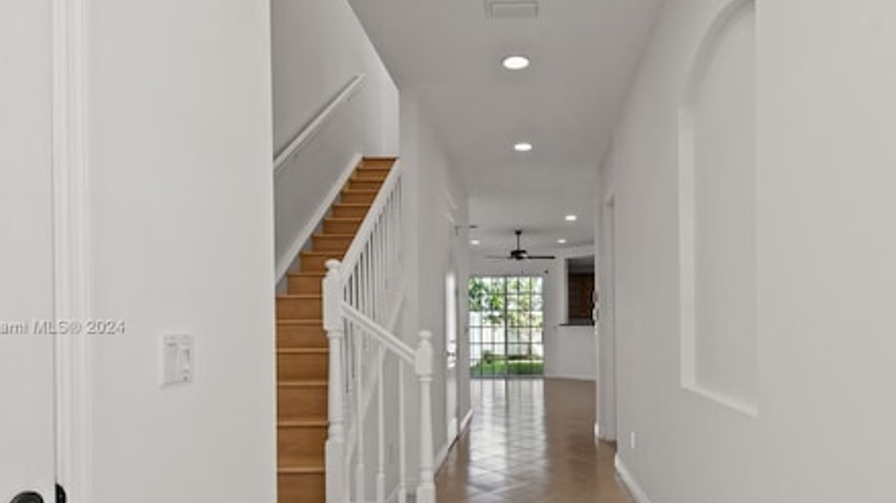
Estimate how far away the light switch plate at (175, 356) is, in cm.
129.9
